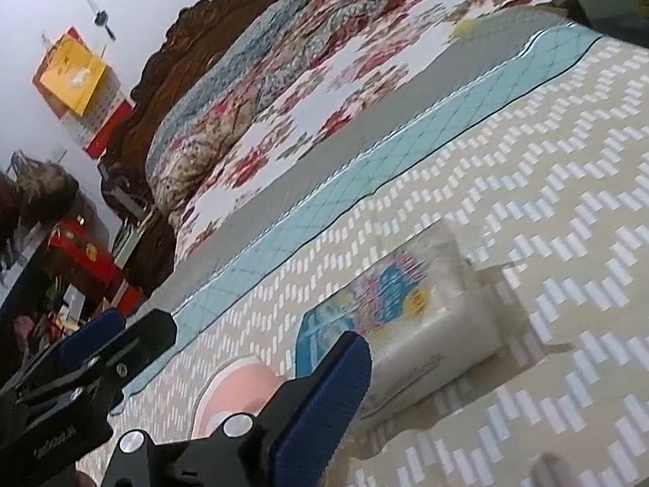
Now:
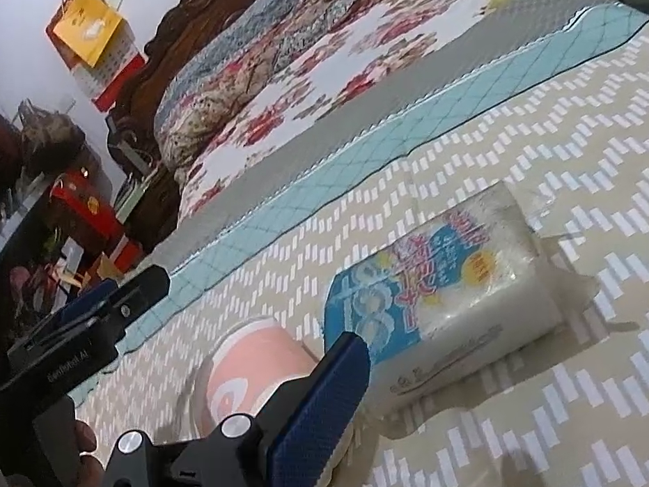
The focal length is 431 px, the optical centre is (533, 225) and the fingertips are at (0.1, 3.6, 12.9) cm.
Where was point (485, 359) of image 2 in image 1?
[434, 384]
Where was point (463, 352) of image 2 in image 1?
[410, 379]
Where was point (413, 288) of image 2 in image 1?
[365, 323]
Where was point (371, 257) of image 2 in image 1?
[333, 296]
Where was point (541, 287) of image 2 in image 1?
[475, 317]
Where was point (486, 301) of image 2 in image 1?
[423, 333]
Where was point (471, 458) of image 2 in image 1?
[426, 474]
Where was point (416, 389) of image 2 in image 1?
[376, 414]
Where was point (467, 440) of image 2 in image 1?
[422, 458]
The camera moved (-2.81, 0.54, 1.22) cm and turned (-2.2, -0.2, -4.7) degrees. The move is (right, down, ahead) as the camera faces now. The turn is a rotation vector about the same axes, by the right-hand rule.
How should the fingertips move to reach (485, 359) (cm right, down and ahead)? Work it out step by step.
Match in image 1: (434, 384)
Lens distortion: too large to triangulate
Depth ≈ 16.1 cm
Right of the camera ≈ -1.9 cm
Down from the camera ≈ 5.2 cm
Offset = (right, down, depth) - fingertips = (-1.9, 5.2, 16.1) - (0.1, 3.6, 12.9) = (-2.0, 1.6, 3.2) cm
If I closed now, would that point be between the fingertips? no
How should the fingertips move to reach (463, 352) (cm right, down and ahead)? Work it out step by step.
Match in image 1: (410, 379)
Lens distortion: too large to triangulate
Depth ≈ 15.4 cm
Right of the camera ≈ -2.6 cm
Down from the camera ≈ 4.7 cm
Offset = (right, down, depth) - fingertips = (-2.6, 4.7, 15.4) - (0.1, 3.6, 12.9) = (-2.7, 1.1, 2.5) cm
If I closed now, would that point be between the fingertips? no
